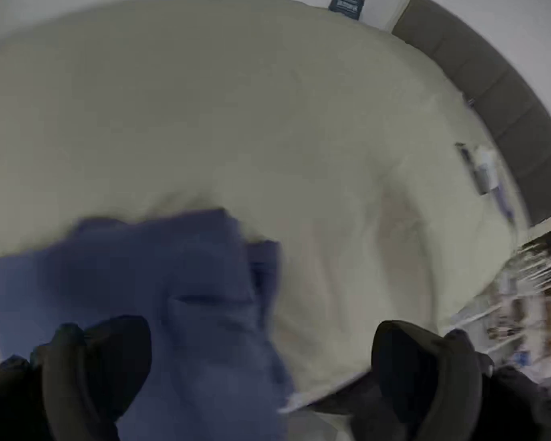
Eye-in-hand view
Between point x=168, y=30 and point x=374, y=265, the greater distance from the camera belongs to point x=168, y=30.
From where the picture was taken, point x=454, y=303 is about 26.2 cm away.
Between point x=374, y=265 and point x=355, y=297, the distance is 4.5 cm.
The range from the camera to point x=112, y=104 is 20.1 cm.
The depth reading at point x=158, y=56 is 25.7 cm.
